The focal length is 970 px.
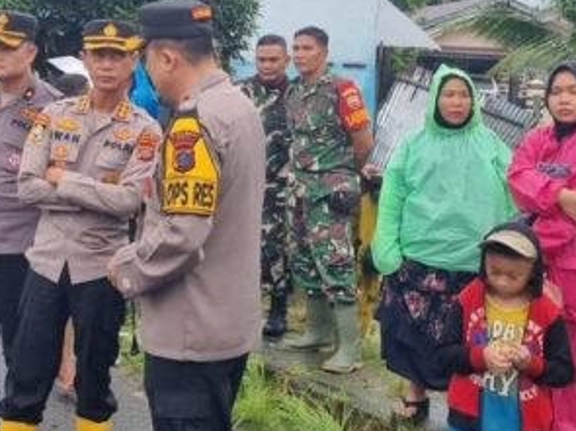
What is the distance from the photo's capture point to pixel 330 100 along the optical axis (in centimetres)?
524

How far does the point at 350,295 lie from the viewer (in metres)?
5.19

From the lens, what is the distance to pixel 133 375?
541cm

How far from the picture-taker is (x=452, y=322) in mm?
3289

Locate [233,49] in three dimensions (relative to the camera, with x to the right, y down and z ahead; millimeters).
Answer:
(-857, -2595, 15126)

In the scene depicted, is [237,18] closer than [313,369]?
No

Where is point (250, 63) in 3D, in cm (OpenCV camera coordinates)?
(-73, -297, 1893)

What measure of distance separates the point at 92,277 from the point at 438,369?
4.89 ft

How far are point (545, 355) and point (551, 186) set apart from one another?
923mm

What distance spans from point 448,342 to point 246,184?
926 mm

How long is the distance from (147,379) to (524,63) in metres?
15.5

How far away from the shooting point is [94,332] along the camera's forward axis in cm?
336

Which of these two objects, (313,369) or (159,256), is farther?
(313,369)

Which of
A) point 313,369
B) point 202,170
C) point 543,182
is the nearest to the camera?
point 202,170

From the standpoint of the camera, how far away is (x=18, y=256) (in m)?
3.83

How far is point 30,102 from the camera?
3.89 m

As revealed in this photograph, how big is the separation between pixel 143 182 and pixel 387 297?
4.22 ft

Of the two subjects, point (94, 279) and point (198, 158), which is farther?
point (94, 279)

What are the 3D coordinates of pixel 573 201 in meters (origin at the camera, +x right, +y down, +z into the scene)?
(1.04, -0.06, 3.81)

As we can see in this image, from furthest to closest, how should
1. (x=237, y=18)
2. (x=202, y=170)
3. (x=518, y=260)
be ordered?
(x=237, y=18)
(x=518, y=260)
(x=202, y=170)

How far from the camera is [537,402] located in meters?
3.18

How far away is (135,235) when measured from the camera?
4.57 meters

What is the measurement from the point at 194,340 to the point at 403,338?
61.8 inches
